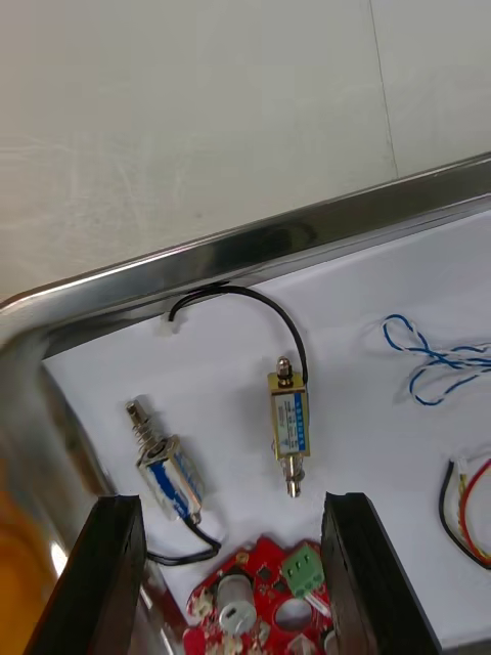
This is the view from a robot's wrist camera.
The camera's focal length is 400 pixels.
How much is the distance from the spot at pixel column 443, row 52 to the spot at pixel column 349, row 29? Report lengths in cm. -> 3.3 cm.
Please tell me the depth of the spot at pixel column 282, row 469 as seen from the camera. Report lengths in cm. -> 17.3 cm.
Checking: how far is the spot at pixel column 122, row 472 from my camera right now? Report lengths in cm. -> 17.4 cm.
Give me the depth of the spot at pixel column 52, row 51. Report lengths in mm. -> 133 mm.
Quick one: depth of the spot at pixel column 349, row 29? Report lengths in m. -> 0.132 m.
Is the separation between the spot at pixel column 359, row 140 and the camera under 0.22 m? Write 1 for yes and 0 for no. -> 1
